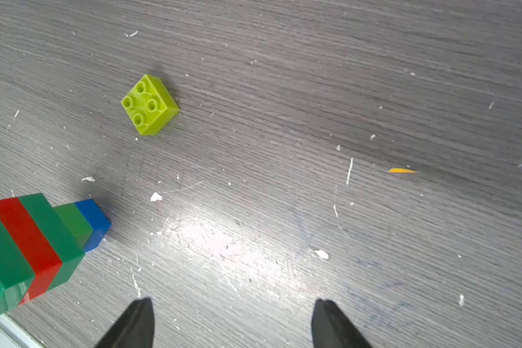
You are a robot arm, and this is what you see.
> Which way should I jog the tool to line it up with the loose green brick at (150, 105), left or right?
Left
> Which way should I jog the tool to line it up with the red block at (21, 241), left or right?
Left
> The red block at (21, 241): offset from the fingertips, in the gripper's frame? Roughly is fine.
Left by 6 inches, then down by 2 inches, then forward by 3 inches
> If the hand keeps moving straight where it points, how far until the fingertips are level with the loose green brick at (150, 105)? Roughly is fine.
6 inches
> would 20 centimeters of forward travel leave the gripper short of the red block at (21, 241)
No
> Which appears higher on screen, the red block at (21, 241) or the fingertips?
The red block at (21, 241)
